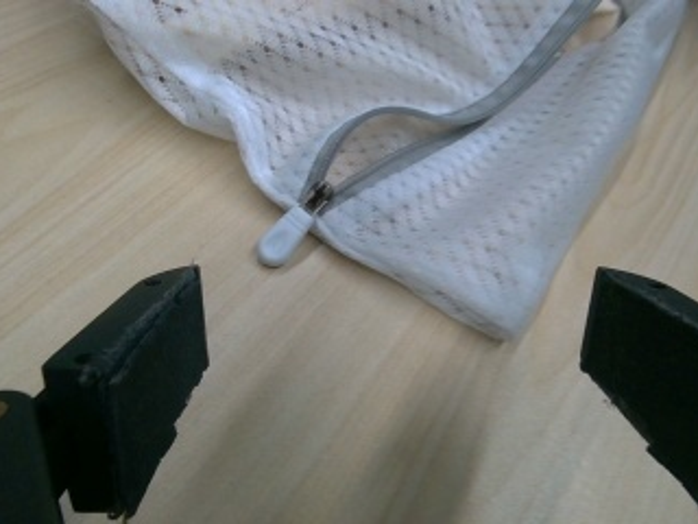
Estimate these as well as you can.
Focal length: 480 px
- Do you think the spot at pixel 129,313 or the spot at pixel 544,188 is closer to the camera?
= spot at pixel 129,313
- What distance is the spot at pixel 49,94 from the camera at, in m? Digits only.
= 0.170
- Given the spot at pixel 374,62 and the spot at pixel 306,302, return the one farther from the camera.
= spot at pixel 374,62
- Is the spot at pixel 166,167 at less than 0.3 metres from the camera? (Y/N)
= Y.
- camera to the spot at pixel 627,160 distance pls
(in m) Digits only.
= 0.188
